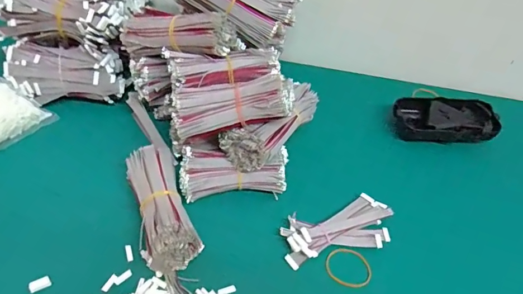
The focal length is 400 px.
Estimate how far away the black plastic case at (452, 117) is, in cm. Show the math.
Edges: (391, 120), (499, 120)
True span ≈ 12.0 cm
Span in the image = 499 − 391 = 108 px
Depth = focal length × true span / span in the image = 400 × 12.0 / 108 = 44.4 cm
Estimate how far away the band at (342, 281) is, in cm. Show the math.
Edges: (325, 269), (371, 269)
True span ≈ 3.9 cm
Span in the image = 371 − 325 = 46 px
Depth = focal length × true span / span in the image = 400 × 3.9 / 46 = 33.9 cm
